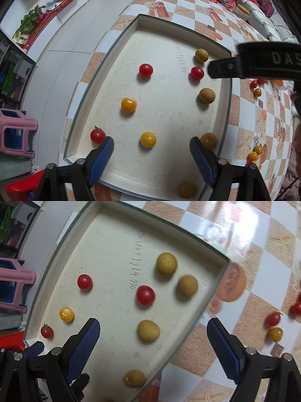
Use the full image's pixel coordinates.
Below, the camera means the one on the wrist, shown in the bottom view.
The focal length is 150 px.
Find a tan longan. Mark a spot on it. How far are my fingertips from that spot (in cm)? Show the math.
Where the fingertips would meet: pixel (154, 321), depth: about 12.9 cm
Tan longan: pixel (148, 330), depth: about 15.8 cm
Forward = object depth - fingertip depth = 15.8 - 12.9 = 2.9 cm
Right of the fingertips: about -0.6 cm
Down from the fingertips: about 1.9 cm
Distance = sqrt(forward^2 + right^2 + down^2) = sqrt(2.9^2 + (-0.6)^2 + 1.9^2) = 3.5 cm
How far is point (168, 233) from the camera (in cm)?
18.2
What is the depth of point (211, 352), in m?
0.166
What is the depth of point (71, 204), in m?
0.945
